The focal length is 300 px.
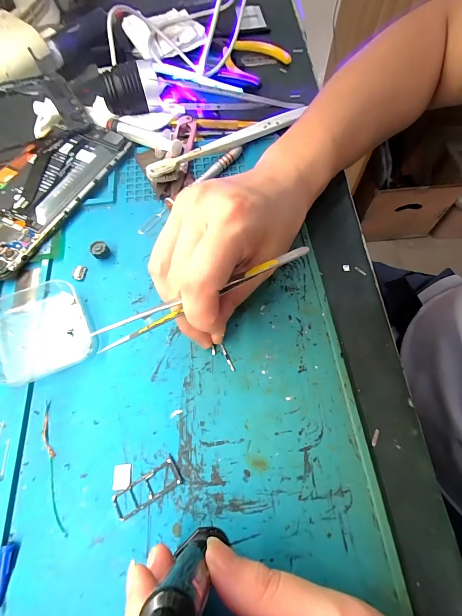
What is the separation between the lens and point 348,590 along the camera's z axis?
14.9cm

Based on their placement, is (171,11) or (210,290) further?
(171,11)

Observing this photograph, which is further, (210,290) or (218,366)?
(218,366)

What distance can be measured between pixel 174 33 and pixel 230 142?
0.20 metres

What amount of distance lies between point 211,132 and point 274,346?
23.0 centimetres

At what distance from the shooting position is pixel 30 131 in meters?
0.30

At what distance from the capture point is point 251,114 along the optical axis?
307 mm

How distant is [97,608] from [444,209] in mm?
1267

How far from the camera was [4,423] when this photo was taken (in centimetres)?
19.3

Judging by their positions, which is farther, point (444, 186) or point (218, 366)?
point (444, 186)

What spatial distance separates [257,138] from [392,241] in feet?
3.41

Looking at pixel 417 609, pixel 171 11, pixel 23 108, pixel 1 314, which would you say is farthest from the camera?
pixel 171 11

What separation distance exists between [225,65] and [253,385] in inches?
13.41

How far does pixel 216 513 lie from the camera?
0.546 feet

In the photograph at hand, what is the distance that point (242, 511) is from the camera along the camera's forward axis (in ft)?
0.55

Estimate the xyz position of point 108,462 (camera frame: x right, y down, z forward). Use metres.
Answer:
(-0.073, 0.093, 0.180)

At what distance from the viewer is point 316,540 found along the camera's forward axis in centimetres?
15.9

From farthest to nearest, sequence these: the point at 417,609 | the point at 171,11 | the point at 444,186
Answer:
the point at 444,186, the point at 171,11, the point at 417,609

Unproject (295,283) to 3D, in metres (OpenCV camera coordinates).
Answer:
(0.050, -0.018, 0.228)

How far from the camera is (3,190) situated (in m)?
0.26

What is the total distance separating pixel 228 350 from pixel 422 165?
1.15m

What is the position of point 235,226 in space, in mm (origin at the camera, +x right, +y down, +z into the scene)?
(3, -41, 155)

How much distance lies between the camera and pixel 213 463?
178mm
